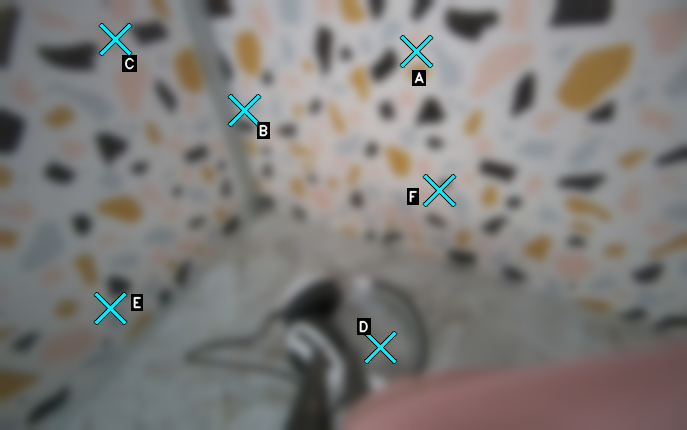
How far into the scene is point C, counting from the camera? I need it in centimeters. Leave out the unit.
34.1
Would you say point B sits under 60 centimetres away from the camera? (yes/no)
Yes
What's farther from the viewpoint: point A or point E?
point E
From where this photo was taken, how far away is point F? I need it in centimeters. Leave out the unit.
44.9
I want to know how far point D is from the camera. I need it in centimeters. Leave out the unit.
39.3
